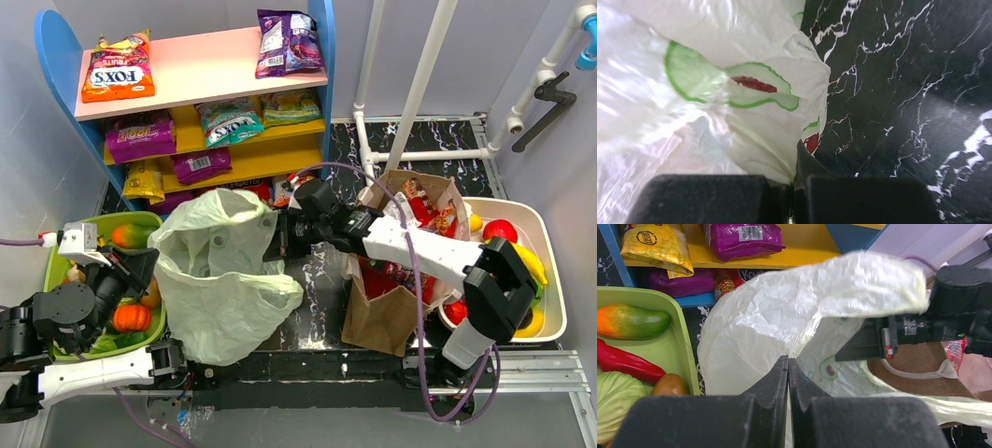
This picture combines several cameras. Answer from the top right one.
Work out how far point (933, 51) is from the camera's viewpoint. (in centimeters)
Roughly 20.0 cm.

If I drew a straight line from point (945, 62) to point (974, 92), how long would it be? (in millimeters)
Roughly 38 mm.

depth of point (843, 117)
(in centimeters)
Roughly 29.7 cm.

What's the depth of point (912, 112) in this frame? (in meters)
Roughly 0.228 m.

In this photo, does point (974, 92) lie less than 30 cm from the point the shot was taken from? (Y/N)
Y.

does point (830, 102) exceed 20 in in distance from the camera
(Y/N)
N.

